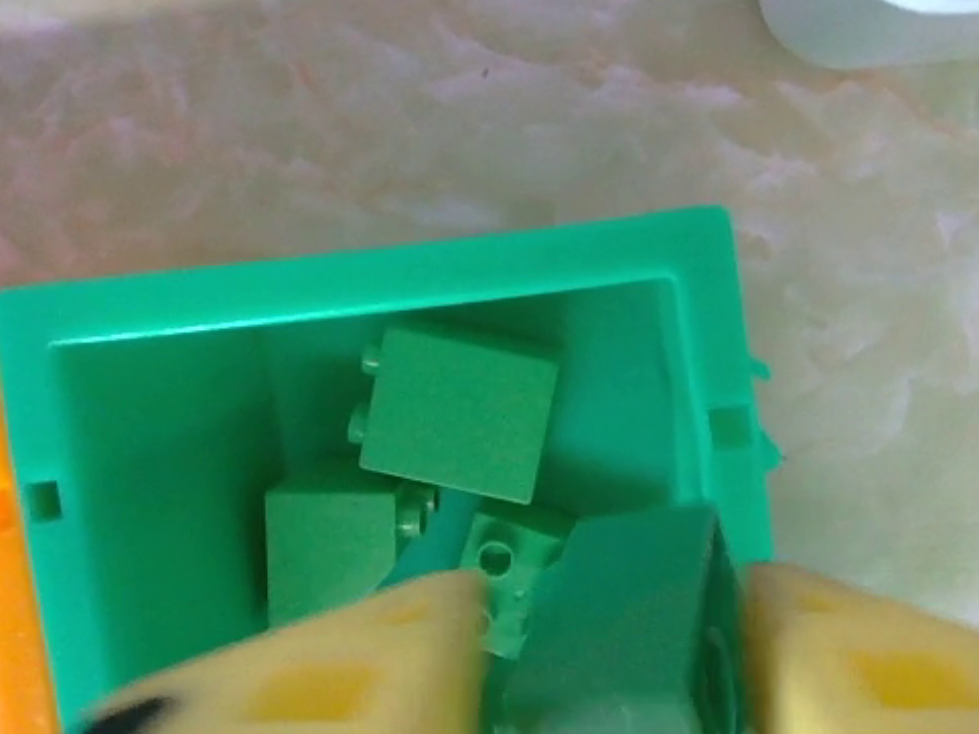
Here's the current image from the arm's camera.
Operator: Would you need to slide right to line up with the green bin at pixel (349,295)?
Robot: No
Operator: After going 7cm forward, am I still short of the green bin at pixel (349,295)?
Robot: No
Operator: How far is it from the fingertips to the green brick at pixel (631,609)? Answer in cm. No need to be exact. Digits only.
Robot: 1
